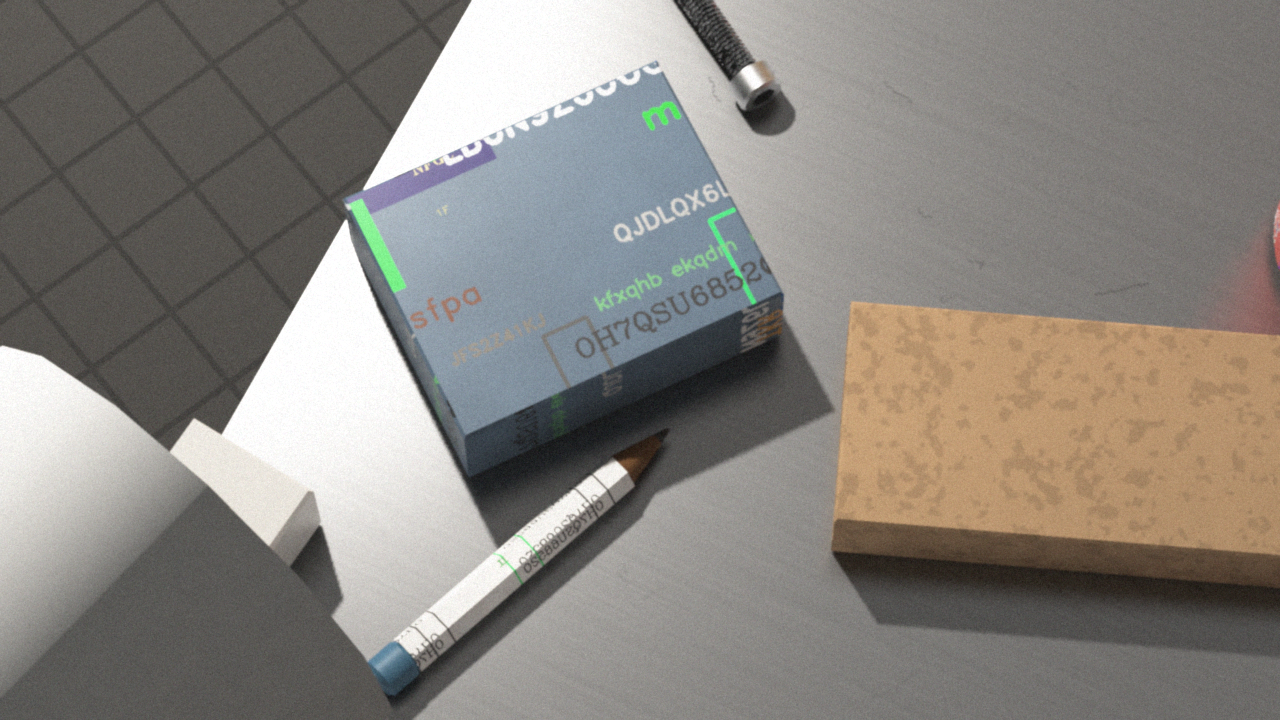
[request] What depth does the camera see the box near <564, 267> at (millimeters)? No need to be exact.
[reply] 984
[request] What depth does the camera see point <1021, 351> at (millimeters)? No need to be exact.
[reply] 981
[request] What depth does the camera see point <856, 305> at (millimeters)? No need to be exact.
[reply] 985
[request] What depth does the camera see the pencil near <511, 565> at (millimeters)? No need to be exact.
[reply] 974
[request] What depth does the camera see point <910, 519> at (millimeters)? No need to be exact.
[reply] 965
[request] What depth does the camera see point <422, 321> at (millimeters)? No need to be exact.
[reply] 979
